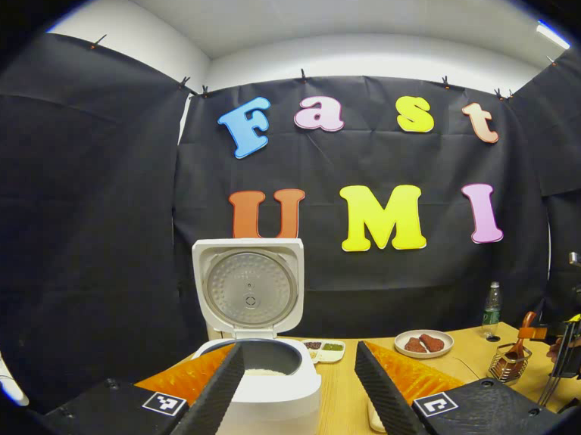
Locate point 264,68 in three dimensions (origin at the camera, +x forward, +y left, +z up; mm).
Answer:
(1278, 186, 1103)

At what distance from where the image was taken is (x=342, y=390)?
1.292ft

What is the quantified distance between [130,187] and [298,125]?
77.1 cm

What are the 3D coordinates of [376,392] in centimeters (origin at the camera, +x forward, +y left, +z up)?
(8.6, -4.2, -10.0)

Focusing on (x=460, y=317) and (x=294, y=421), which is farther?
(x=460, y=317)

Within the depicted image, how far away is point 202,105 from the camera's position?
1147 mm

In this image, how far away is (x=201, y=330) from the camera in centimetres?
90.1

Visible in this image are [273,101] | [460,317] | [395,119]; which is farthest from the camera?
[273,101]

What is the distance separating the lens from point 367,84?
3.299 feet

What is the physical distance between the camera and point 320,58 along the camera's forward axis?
1.17 meters

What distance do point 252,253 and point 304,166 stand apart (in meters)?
0.63

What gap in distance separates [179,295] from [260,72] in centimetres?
150.1

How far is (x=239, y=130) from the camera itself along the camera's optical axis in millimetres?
1074

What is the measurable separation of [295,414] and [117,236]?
0.85 meters

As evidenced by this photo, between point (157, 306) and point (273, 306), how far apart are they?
0.62 metres

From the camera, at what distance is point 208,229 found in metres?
0.97

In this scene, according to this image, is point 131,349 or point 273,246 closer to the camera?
point 273,246

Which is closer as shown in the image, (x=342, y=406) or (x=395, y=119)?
(x=342, y=406)

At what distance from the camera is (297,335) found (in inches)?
32.67

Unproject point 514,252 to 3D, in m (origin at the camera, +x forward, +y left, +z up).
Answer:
(0.667, -0.926, -0.133)

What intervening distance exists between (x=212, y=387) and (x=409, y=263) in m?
0.88

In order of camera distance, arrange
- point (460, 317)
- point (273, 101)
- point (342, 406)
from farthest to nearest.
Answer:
point (273, 101)
point (460, 317)
point (342, 406)

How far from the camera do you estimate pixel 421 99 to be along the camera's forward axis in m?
0.92
